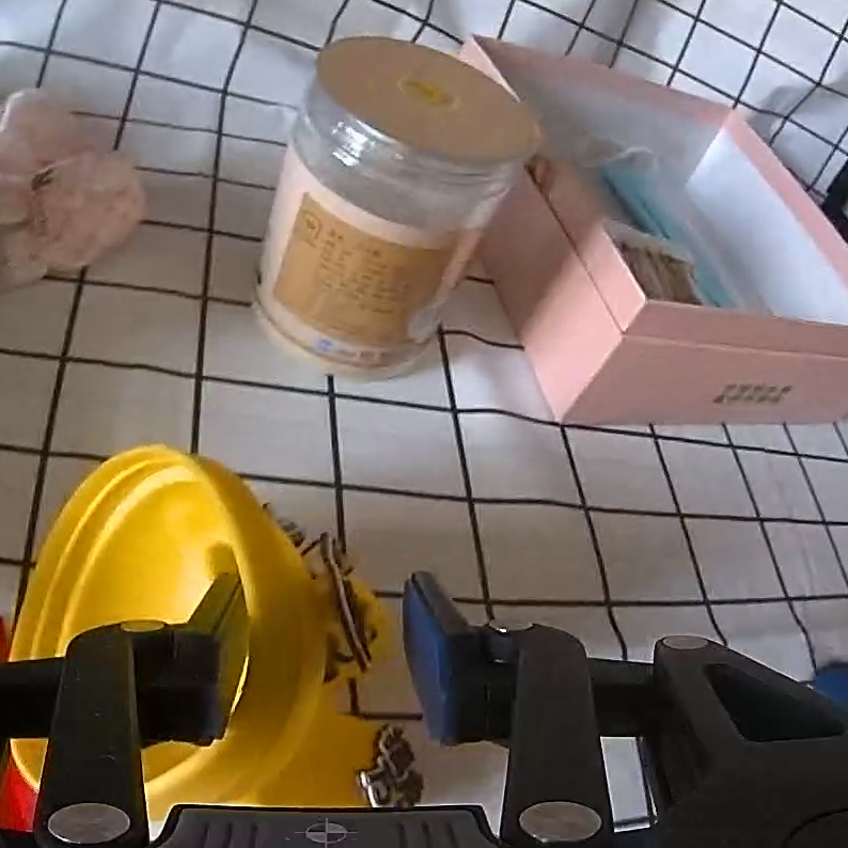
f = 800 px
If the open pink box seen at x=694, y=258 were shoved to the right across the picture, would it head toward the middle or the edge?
the edge
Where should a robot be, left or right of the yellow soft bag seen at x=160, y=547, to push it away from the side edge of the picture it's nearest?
left
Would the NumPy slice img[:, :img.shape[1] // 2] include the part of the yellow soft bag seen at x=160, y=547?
yes
